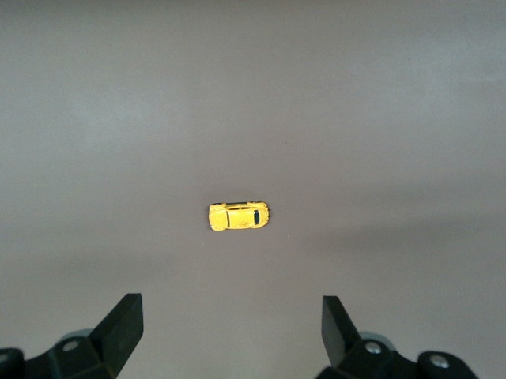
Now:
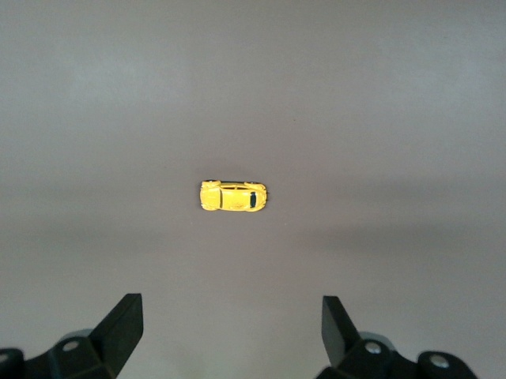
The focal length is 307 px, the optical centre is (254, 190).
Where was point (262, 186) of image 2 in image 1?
[264, 204]
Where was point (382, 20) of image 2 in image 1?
[352, 50]
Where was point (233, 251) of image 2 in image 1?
[243, 266]
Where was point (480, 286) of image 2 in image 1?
[474, 276]
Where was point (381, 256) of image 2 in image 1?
[379, 257]
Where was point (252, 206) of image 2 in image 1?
[256, 223]
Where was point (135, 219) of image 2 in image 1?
[152, 245]
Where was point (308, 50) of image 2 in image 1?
[291, 82]
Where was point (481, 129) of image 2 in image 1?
[452, 133]
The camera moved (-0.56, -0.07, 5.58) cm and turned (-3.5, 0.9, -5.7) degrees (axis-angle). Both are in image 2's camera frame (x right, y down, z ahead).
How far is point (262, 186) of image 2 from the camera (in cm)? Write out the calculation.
Same point in image 1: (264, 204)
Lens distortion: small
Without the rotation = (264, 204) rotated by (3.5, -0.9, 5.7) degrees = (259, 186)
Disparity in x = 259 − 262 = -3 px, too small to triangulate
Depth by eye ≈ 48.5 cm
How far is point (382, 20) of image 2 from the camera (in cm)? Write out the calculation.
Same point in image 1: (352, 50)
Lens distortion: small
Without the rotation = (352, 50) rotated by (3.5, -0.9, 5.7) degrees = (364, 38)
Disparity in x = 364 − 382 = -18 px
Pixels from centre = 364 − 254 = 110 px
Depth = (focal length × move right − pixels from centre × move ahead) ÷ disparity = (307 × (-0.56) − 110 × 5.58) ÷ (-18) = (-171.92 − 613.8) ÷ (-18) = -785.72 ÷ (-18) = 43.7 cm
